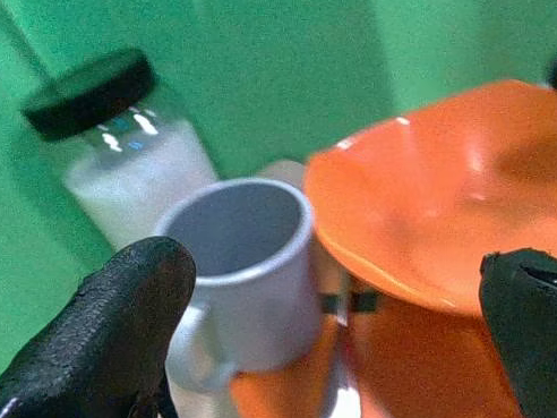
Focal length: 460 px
Of the pair the spoon at x=340, y=387 and pixel x=303, y=8, the one farther out is pixel x=303, y=8.
In camera coordinates, pixel x=525, y=335 has a depth of 0.079 metres.
Pixel x=151, y=290 appears at a camera distance of 0.079 metres.
Straight-line distance, the spoon at x=340, y=387 to pixel x=84, y=128: 0.218 metres.
The camera is separated from pixel x=84, y=128 by 0.294 metres.
